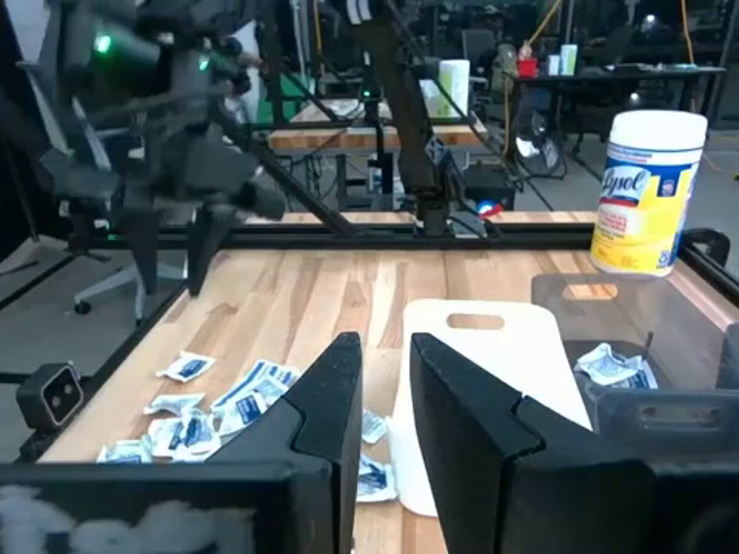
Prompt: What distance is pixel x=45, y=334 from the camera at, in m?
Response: 2.263 m

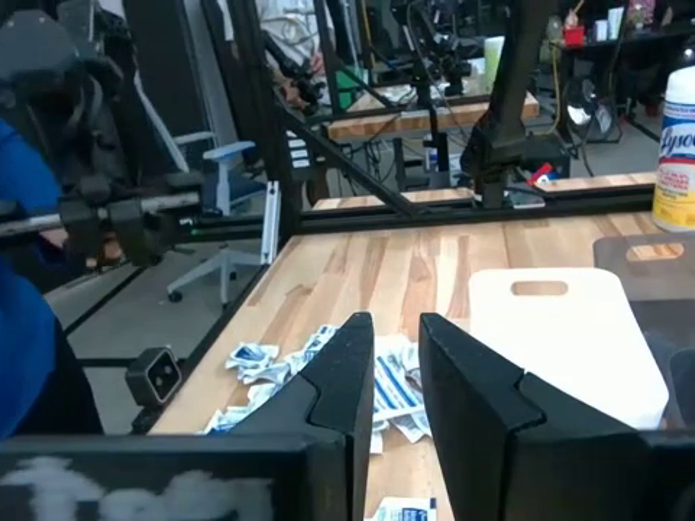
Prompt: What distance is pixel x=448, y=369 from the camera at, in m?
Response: 0.085 m

